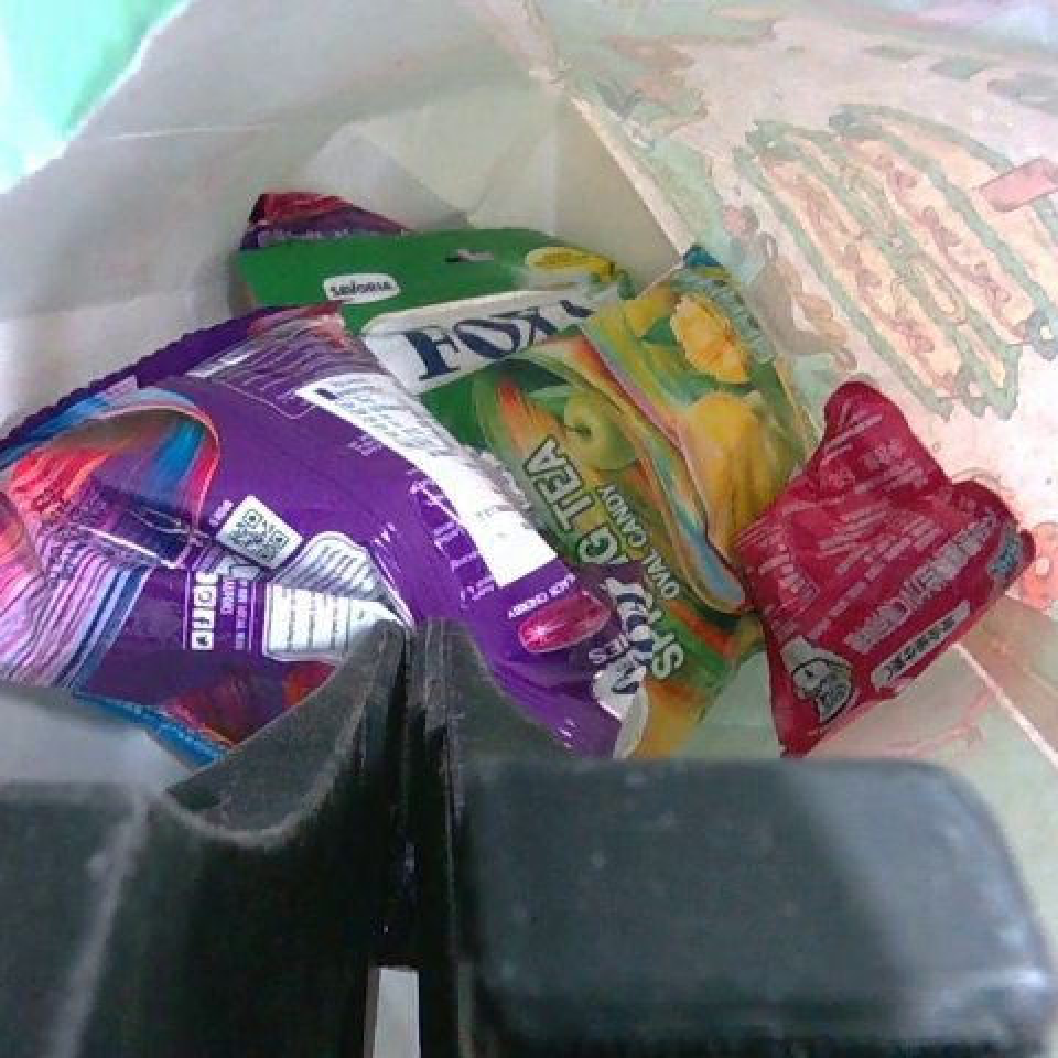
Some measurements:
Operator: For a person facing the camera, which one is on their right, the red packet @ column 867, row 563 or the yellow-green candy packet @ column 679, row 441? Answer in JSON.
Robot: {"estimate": "the yellow-green candy packet"}
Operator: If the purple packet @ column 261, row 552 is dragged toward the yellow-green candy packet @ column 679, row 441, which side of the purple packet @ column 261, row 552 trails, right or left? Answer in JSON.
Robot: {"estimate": "left"}
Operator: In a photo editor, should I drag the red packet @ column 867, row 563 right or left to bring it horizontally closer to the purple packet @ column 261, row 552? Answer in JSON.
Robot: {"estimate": "left"}
